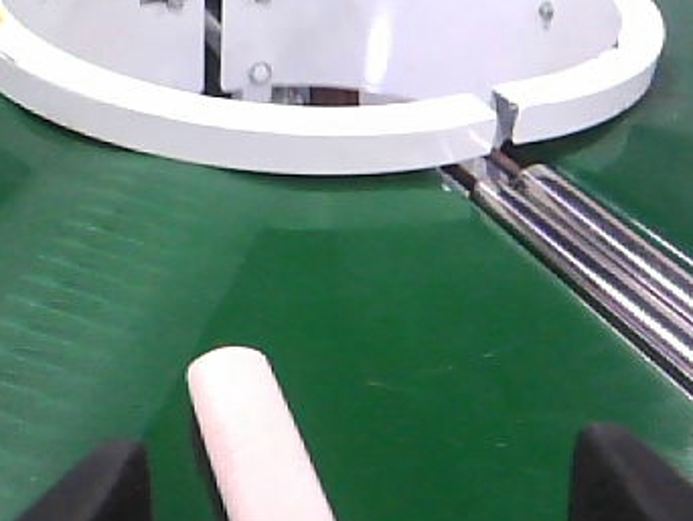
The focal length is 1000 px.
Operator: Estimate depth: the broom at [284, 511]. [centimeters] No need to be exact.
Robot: 39 cm
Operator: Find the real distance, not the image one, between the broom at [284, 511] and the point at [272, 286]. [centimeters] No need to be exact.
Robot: 23 cm
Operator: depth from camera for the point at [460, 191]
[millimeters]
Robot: 710 mm
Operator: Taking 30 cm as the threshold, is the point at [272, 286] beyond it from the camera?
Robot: Yes
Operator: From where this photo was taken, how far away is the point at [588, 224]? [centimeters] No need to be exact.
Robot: 69 cm
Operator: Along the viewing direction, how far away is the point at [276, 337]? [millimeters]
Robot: 558 mm
